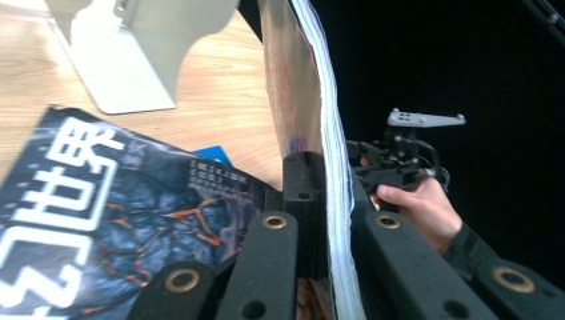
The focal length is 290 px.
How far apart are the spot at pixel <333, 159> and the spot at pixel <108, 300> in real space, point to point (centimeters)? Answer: approx. 16.6 centimeters
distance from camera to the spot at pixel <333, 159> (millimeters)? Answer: approx. 78 millimeters
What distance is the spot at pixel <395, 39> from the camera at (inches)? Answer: approx. 43.6 inches
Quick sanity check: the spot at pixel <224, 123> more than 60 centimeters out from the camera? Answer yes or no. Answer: no
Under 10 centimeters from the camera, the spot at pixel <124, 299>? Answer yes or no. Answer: no
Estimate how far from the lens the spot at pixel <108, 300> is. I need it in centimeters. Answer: approx. 16.6 centimeters
